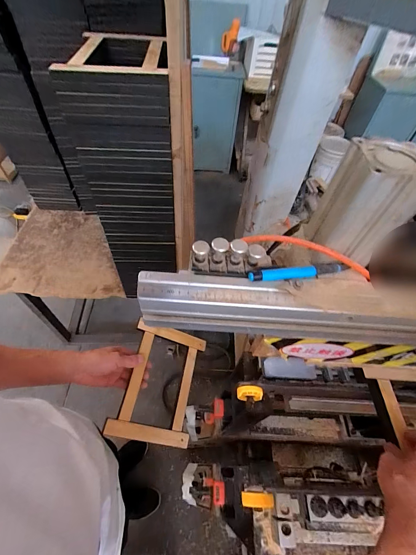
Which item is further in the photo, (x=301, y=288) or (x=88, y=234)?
(x=88, y=234)

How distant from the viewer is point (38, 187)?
3.888 ft

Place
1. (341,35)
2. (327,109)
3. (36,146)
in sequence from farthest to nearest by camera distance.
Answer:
(36,146) > (327,109) > (341,35)

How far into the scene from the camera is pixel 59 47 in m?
0.781

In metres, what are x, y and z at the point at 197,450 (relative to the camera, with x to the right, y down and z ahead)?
(-0.055, 0.867, 1.230)

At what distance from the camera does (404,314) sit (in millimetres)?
295

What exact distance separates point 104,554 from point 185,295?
1.399 ft

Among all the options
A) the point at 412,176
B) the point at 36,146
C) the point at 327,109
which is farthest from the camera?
the point at 36,146

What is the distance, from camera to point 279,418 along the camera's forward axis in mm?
858

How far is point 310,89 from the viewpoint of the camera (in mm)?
622

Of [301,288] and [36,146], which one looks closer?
[301,288]

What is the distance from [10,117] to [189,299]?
44.53 inches

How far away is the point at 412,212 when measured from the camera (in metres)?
0.253

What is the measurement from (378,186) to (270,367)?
1.206 ft

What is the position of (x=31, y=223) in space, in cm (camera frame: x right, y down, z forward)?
(-84.3, -25.1, 120.4)

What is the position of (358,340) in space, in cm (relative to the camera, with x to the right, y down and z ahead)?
(20.6, 8.9, 35.5)

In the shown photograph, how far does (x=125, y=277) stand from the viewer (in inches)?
32.93

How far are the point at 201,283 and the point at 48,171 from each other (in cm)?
116.6

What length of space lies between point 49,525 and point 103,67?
595 millimetres

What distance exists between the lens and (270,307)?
0.964 ft

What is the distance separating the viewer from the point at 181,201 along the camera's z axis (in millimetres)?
612

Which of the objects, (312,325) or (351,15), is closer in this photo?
(312,325)

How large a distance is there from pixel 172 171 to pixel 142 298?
1.171 ft
